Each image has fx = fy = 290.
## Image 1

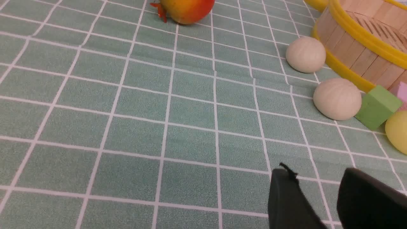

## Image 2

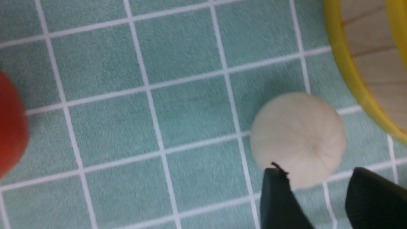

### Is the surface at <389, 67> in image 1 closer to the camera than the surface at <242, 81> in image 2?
No

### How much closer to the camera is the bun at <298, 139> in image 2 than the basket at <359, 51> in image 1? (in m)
0.226 m

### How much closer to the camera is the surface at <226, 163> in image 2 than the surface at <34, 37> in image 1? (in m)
0.112 m

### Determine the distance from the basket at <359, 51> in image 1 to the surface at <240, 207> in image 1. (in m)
0.277 m

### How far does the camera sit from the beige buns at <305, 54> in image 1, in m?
0.364 m

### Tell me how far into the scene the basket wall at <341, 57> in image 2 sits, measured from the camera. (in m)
0.170 m

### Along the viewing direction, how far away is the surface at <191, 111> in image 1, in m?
0.277 m

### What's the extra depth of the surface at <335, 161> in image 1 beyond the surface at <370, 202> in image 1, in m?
0.189 m

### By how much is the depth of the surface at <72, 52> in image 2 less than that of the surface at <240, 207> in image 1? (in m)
0.057 m

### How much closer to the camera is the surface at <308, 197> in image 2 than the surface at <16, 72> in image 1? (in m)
0.069 m

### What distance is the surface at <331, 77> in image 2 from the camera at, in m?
0.179 m

